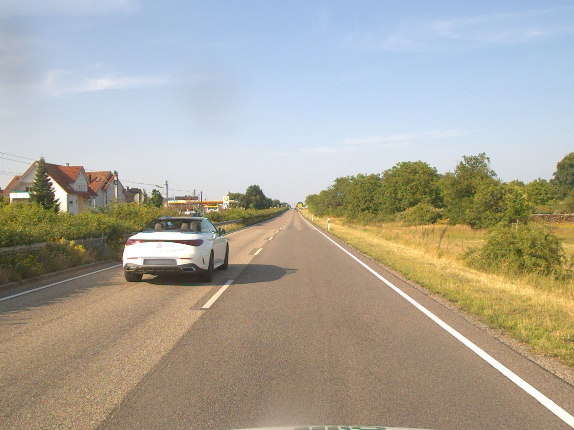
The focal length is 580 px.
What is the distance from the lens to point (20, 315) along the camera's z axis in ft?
27.9

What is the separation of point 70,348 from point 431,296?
6.47 m

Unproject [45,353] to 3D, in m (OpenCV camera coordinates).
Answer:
(-2.54, 1.39, 6.22)

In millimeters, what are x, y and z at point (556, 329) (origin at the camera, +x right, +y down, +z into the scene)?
(3592, 1452, 7608)

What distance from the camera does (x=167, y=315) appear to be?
8607mm

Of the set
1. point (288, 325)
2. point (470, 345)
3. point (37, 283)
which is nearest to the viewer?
point (470, 345)

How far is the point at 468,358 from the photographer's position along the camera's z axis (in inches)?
243

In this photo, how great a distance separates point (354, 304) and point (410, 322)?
1699 millimetres

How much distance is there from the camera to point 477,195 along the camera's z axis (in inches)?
1917

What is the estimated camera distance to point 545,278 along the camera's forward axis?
17.0 metres

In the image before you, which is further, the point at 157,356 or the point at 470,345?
the point at 470,345

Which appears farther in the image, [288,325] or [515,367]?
[288,325]

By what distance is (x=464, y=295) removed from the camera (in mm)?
10844

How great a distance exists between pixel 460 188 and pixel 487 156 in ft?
16.0

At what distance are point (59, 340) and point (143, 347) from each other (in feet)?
3.62

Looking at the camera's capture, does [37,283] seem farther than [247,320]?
Yes

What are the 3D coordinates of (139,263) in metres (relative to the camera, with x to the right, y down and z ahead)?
(-2.72, 0.85, 10.82)

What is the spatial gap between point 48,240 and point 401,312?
30.8 ft

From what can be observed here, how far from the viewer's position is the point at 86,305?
370 inches

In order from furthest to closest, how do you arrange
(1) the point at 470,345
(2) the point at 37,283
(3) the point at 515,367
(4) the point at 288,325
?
(2) the point at 37,283 > (4) the point at 288,325 > (1) the point at 470,345 > (3) the point at 515,367

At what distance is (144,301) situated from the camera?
992 centimetres

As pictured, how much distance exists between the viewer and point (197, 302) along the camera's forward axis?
9.82 meters

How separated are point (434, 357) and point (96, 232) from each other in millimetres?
13428
